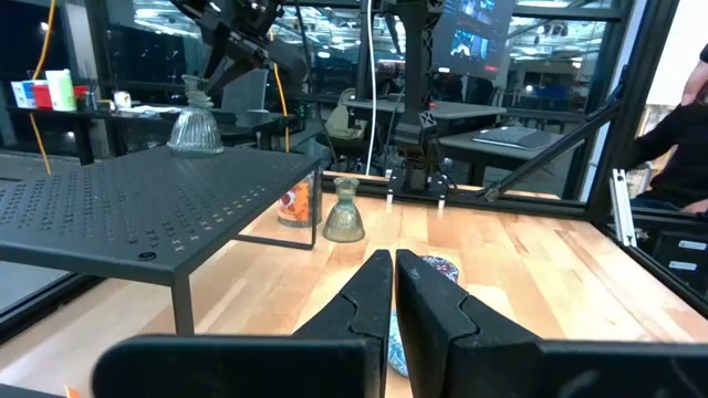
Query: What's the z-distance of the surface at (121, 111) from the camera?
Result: The depth is 226.8 centimetres.
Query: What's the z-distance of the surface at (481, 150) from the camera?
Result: The depth is 106.8 centimetres.
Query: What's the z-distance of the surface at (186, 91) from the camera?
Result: The depth is 44.2 centimetres.
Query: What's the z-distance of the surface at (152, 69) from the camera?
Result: The depth is 314.4 centimetres.
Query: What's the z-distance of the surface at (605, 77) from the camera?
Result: The depth is 299.7 centimetres.
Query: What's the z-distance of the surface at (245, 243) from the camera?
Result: The depth is 53.2 centimetres.
